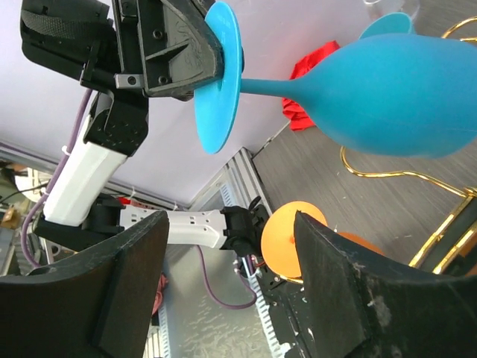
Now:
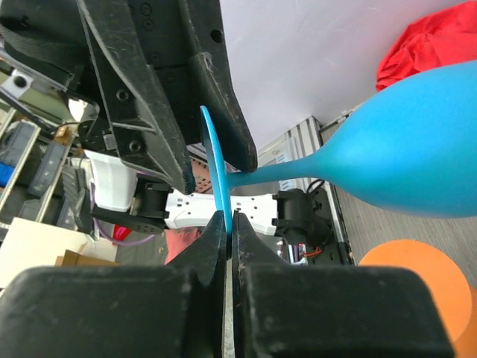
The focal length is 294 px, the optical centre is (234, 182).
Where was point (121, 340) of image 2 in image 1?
on the gripper
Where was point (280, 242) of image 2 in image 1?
[236, 261]
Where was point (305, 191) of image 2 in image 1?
[247, 208]
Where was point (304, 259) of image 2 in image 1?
[257, 269]
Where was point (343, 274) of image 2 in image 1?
on the gripper
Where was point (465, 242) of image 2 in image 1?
[370, 216]
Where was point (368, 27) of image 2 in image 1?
[266, 69]
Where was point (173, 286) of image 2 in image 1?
on the gripper
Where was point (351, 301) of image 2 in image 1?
on the gripper
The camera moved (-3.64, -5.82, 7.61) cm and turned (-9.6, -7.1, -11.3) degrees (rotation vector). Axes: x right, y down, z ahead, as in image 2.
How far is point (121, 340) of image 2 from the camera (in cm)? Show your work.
Match in image 1: it moves with the camera, so can't triangulate
Estimated depth: about 3.0 cm
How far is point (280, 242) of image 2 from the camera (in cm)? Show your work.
Match in image 1: (236, 261)
Lens distortion: small
With the camera's turn undone = (236, 261) rotated by (9.6, 7.1, 11.3) degrees = (261, 213)
Disparity in y = 213 - 242 = -29 px
Pixels from centre = 213 - 182 = 31 px
Depth = (focal length * move down - pixels from centre * move ahead) / disparity = (294 * (-5.82) - 31 * 7.61) / (-29) = (-1711.08 - 235.91) / (-29) = -1946.99 / (-29) = 67.1 cm
